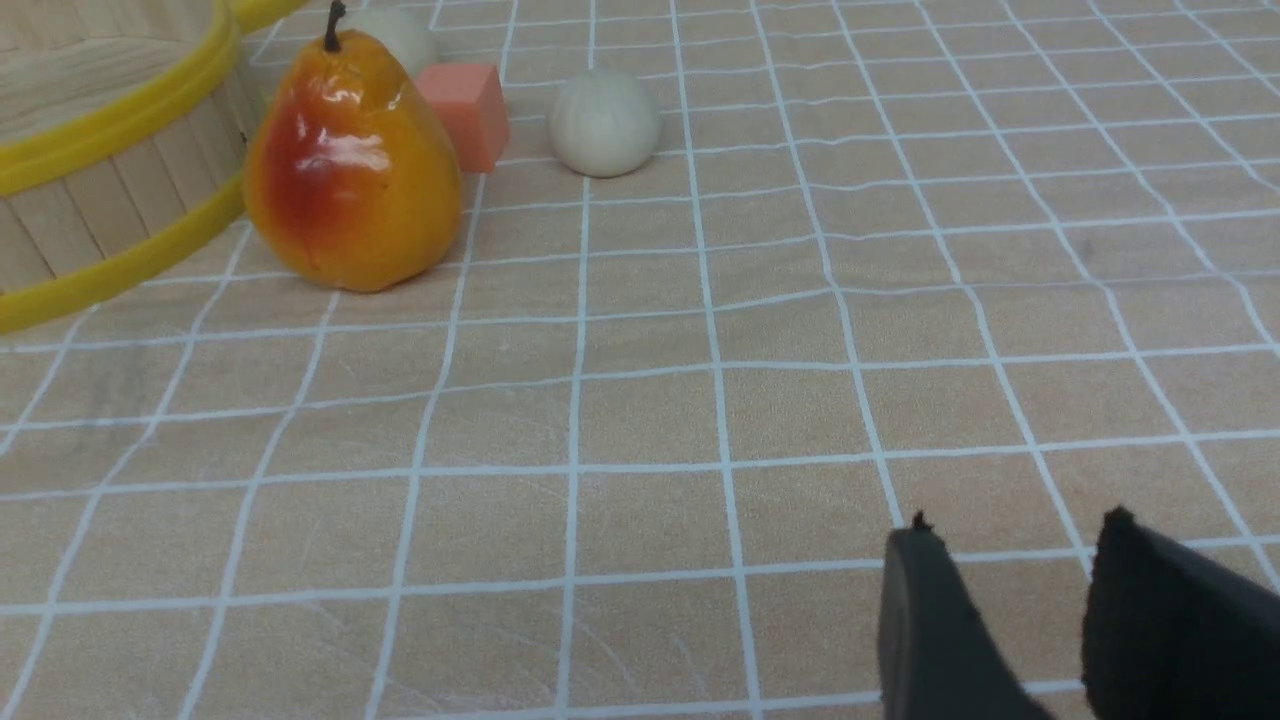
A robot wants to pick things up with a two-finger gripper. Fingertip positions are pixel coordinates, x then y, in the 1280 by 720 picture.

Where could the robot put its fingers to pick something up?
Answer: [[526, 149], [684, 135]]

